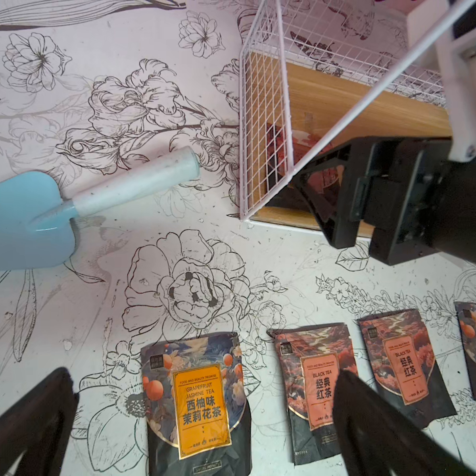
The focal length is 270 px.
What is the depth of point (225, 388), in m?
0.198
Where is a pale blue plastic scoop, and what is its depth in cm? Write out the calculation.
Pixel: (6, 229)
Endpoints: (51, 177), (64, 261)
Apparent span = sqrt((64 - 51)**2 + (261 - 177)**2) = 85 px
Actual span ~ 6.4 cm
Depth = focal length * actual span / apparent span = 270 * 6.4 / 85 = 20.3 cm
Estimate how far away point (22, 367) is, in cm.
17.7
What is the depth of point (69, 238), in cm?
20.2
